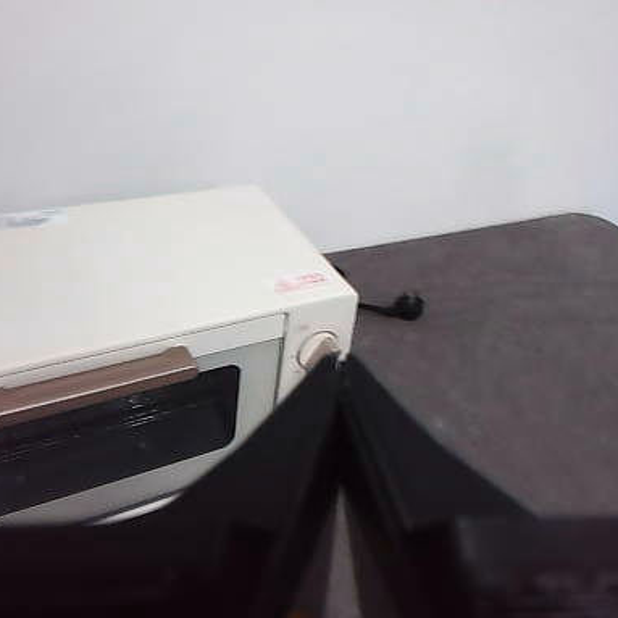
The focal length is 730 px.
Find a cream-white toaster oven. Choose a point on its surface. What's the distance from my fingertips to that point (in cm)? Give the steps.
Where the fingertips would meet: at (338, 379), depth ≈ 13.3 cm
Cream-white toaster oven: at (55, 363), depth ≈ 47.8 cm
Forward = object depth - fingertip depth = 47.8 - 13.3 = 34.5 cm
Right of the fingertips ≈ -18.4 cm
Down from the fingertips ≈ 5.9 cm
Total distance = √(forward² + right² + down²) = √(34.5² + (-18.4)² + 5.9²) = 39.5 cm
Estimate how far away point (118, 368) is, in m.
0.49
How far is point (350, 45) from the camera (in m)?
0.89
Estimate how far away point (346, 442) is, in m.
0.11
